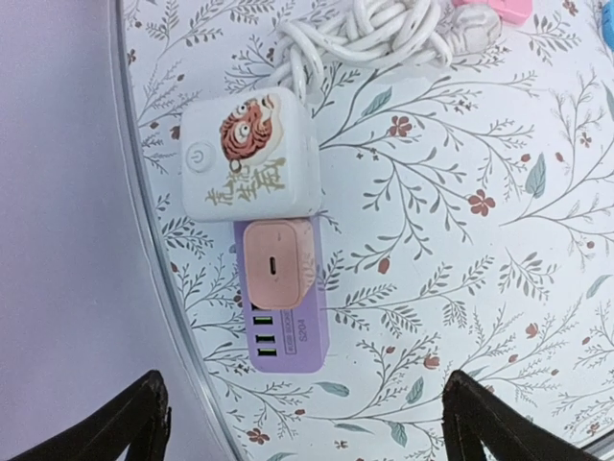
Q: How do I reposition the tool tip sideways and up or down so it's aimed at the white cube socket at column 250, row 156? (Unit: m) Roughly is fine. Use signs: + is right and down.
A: [-0.02, -0.06]
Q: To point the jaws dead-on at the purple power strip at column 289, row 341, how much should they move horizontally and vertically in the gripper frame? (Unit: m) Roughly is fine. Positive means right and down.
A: [-0.01, 0.06]
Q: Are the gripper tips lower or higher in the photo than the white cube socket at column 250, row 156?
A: lower
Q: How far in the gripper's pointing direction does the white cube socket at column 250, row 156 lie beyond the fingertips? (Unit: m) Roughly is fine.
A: 0.07
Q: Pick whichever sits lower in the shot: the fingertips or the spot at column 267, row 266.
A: the fingertips
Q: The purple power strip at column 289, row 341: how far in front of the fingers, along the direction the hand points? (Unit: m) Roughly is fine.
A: 0.08
